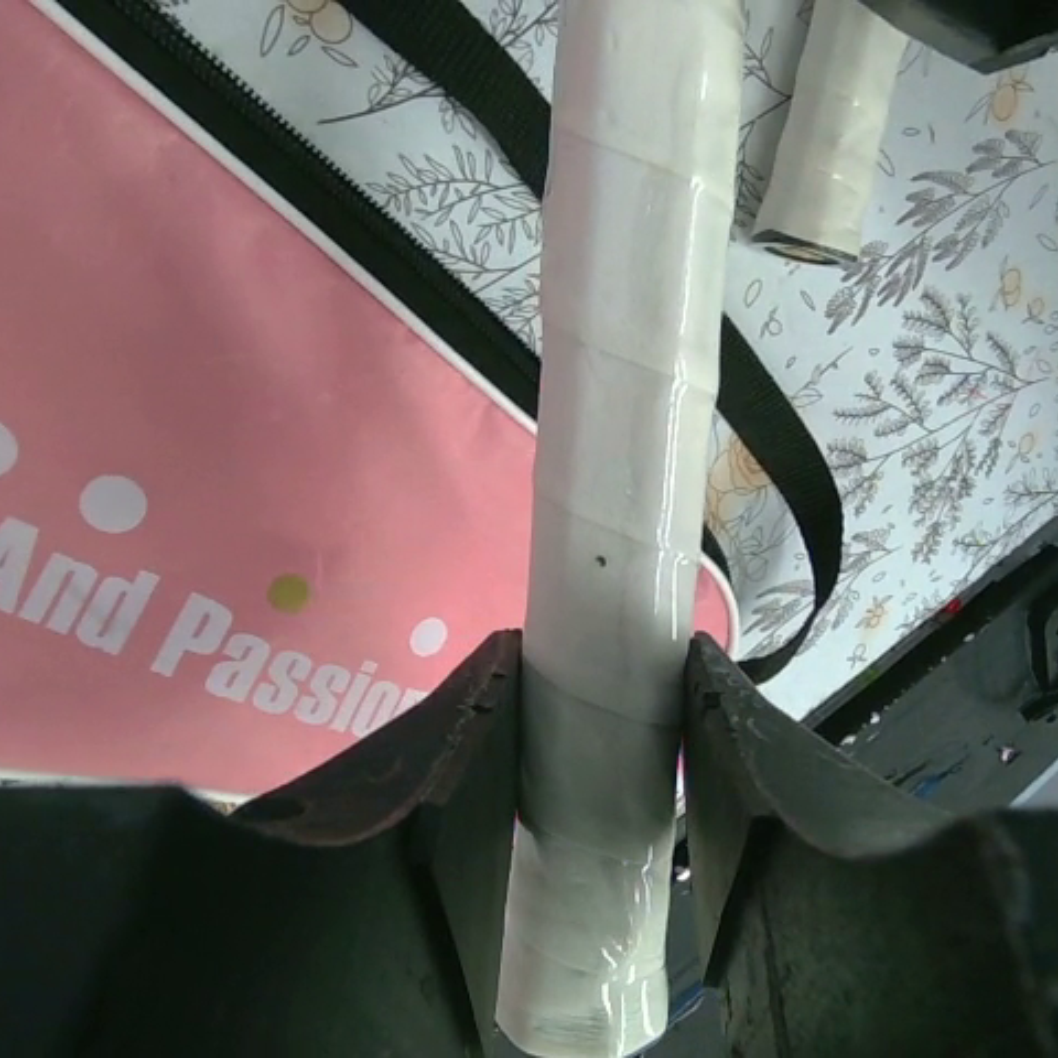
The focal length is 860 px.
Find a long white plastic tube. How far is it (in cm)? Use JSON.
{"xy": [638, 210], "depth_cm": 11.0}
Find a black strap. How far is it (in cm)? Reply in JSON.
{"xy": [437, 34], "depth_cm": 18.6}
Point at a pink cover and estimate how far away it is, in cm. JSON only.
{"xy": [217, 512], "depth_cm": 18.0}
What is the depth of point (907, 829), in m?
0.065
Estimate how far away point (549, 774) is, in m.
0.125
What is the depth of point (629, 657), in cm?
12.2
